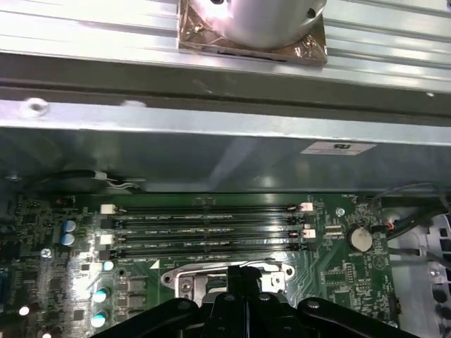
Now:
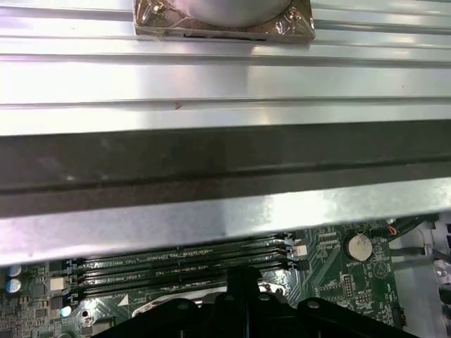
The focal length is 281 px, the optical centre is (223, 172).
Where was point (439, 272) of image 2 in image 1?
[432, 273]
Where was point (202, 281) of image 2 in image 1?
[223, 254]
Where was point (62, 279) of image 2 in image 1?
[110, 236]
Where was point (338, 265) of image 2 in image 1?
[342, 253]
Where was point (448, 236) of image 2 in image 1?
[441, 240]
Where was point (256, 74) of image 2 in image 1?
hidden
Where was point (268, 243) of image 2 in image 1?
[280, 229]
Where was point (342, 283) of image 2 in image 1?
[345, 270]
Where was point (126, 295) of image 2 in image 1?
[157, 260]
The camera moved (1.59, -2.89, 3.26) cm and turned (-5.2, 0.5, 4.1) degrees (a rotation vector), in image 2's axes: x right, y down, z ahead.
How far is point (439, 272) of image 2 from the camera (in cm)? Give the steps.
In image 1: (432, 273)
Lens distortion: small
Corrected for the turn = (432, 273) rotated by (5.2, -0.5, -4.1) degrees = (429, 230)
Disparity in y = 230 - 272 = -42 px
Pixels from centre = 230 - 172 = 58 px
Depth = (focal length * move down - pixels from centre * move ahead) / disparity = (281 * (-2.89) - 58 * 3.26) / (-42) = (-812.09 - 189.08) / (-42) = -1001.17 / (-42) = 23.8 cm
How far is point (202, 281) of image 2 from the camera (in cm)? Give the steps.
In image 1: (223, 254)
Lens distortion: small
Corrected for the turn = (223, 254) rotated by (5.2, -0.5, -4.1) degrees = (225, 227)
Disparity in y = 227 - 281 = -54 px
Pixels from centre = 227 - 172 = 55 px
Depth = (focal length * move down - pixels from centre * move ahead) / disparity = (281 * (-2.89) - 55 * 3.26) / (-54) = (-812.09 - 179.3) / (-54) = -991.39 / (-54) = 18.4 cm
